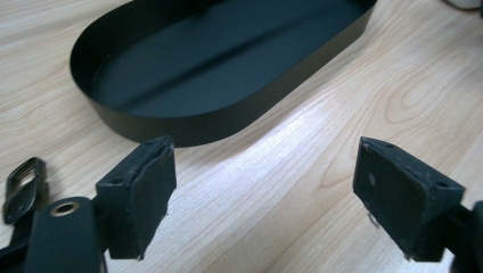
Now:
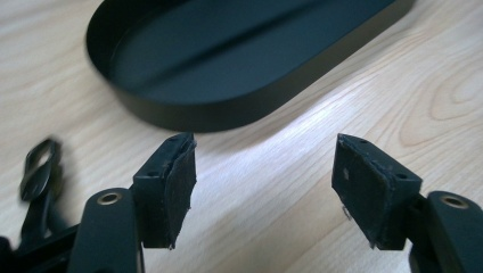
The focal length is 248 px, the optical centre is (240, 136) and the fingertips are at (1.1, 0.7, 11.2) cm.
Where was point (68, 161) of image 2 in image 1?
[53, 179]
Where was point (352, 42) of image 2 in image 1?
[316, 60]
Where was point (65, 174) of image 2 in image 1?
[51, 192]
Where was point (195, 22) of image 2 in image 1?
[174, 46]
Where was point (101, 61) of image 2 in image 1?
[84, 82]
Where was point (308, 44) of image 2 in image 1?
[279, 63]
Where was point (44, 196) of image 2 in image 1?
[32, 213]
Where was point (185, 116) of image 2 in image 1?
[169, 131]
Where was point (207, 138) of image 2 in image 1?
[193, 150]
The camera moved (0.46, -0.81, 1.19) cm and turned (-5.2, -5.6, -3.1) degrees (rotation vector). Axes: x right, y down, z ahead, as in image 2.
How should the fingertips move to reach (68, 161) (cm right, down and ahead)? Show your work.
In image 1: (53, 179)
Lens distortion: small
Corrected for the turn = (53, 179) rotated by (5.2, 5.6, 3.1) degrees = (89, 145)
Parallax in x = 89 - 68 = 21 px
Pixels from centre = 89 - 240 = -151 px
Depth = (focal length * move right - pixels from centre * move ahead) / parallax = (248 * 0.46 - (-151) * 1.19) / 21 = (114.08 - (-179.69)) / 21 = 293.77 / 21 = 14.0 cm
Right of the camera ≈ -9.9 cm
Down from the camera ≈ 1.4 cm
From the fingertips = (right, down, depth) - fingertips = (-9.9, 1.4, 14.0) - (1.1, 0.7, 11.2) = (-11.0, 0.7, 2.8) cm
Would closing now pinch that exact spot? no
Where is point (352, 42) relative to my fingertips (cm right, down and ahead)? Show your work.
In image 1: (316, 60)
Lens distortion: small
Corrected for the turn = (316, 60) rotated by (5.2, 5.6, 3.1) degrees = (351, 36)
Parallax in y = 36 - 42 = -6 px, too small to triangulate
Depth ≈ 16.6 cm
Right of the camera = (x - centre x) * depth / focal length = (352 - 240) * 16.6 / 248 = 7.5 cm
Down from the camera = (y - centre y) * depth / focal length = (42 - 136) * 16.6 / 248 = -6.3 cm
From the fingertips = (right, down, depth) - fingertips = (7.5, -6.3, 16.6) - (1.1, 0.7, 11.2) = (6.4, -7.0, 5.4) cm
Would closing now pinch that exact spot? no
